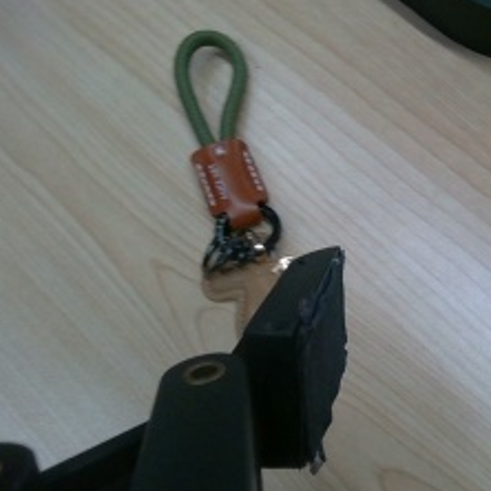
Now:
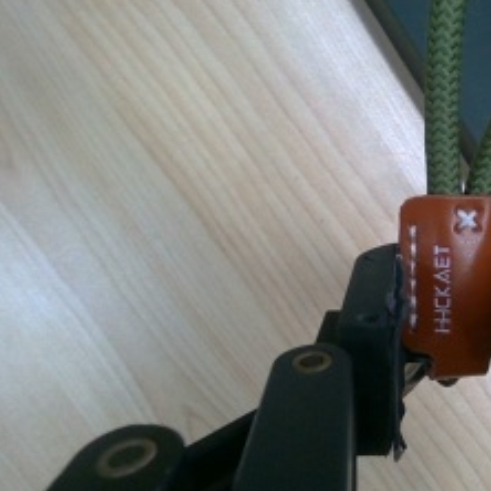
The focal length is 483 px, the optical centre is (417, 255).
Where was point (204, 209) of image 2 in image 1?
[155, 80]
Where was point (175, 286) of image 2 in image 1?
[133, 150]
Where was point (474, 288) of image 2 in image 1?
moved
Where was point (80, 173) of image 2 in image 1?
[34, 75]
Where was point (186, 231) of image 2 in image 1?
[140, 101]
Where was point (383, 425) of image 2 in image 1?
on the gripper
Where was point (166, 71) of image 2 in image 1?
out of view
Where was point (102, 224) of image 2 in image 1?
[58, 112]
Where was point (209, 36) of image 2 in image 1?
out of view
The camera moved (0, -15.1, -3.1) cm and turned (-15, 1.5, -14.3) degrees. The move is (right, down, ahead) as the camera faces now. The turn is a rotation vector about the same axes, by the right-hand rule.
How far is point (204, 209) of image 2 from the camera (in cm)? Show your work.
Same point in image 1: (155, 80)
Lens distortion: small
Without the rotation = (155, 80) rotated by (15, -1.5, 14.3) degrees = (171, -163)
Disparity in y = -163 − 209 = -372 px
Pixels from centre = -163 − 255 = -418 px
Depth = (focal length × move down − pixels from centre × move ahead) / disparity = (483 × (-15.1) − (-418) × (-3.1)) / (-372) = (-7293.3 − 1295.8) / (-372) = -8589.1 / (-372) = 23.1 cm
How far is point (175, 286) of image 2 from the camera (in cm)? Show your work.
Same point in image 1: (133, 150)
Lens distortion: small
Without the rotation = (133, 150) rotated by (15, -1.5, 14.3) degrees = (136, -78)
Disparity in y = -78 − 286 = -364 px
Pixels from centre = -78 − 255 = -333 px
Depth = (focal length × move down − pixels from centre × move ahead) / disparity = (483 × (-15.1) − (-333) × (-3.1)) / (-364) = (-7293.3 − 1032.3) / (-364) = -8325.6 / (-364) = 22.9 cm
